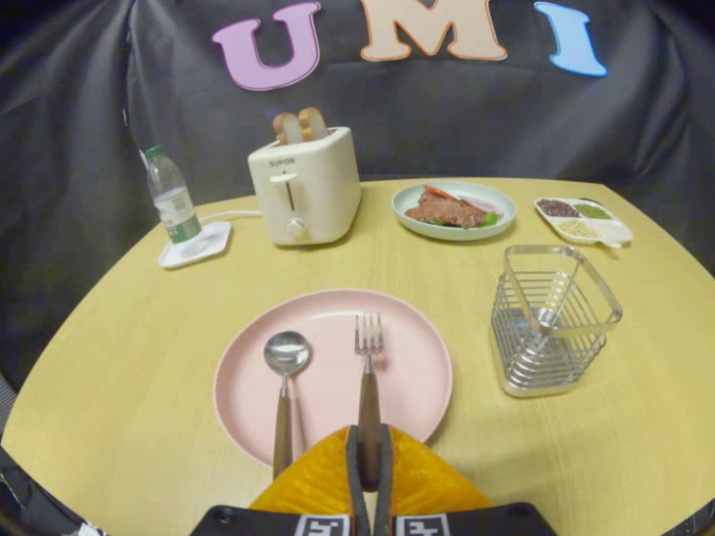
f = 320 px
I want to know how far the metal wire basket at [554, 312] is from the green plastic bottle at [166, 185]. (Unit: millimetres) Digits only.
585

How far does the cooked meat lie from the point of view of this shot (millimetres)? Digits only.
473

